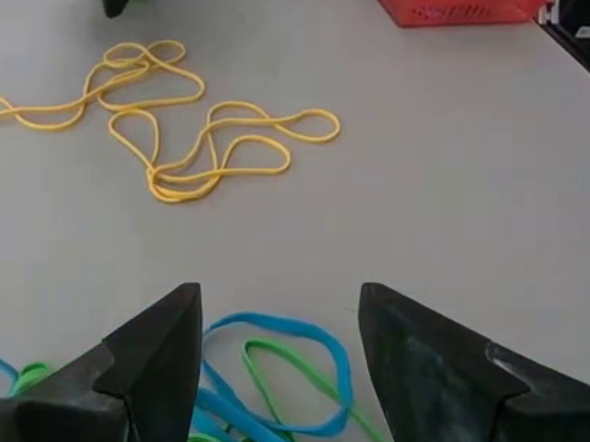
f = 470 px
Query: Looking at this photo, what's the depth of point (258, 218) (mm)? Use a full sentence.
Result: The distance from the camera to point (258, 218) is 247 mm.
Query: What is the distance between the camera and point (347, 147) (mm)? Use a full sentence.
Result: Point (347, 147) is at a depth of 295 mm.
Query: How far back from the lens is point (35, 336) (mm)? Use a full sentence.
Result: Seen from the camera, point (35, 336) lies at a depth of 185 mm.
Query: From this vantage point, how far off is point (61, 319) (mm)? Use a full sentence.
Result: The camera is separated from point (61, 319) by 192 mm.
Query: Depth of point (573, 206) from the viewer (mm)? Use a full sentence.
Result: Measured from the camera, point (573, 206) is 292 mm away.
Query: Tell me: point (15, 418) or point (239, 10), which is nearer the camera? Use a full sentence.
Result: From the camera's viewpoint, the closer of point (15, 418) and point (239, 10) is point (15, 418).
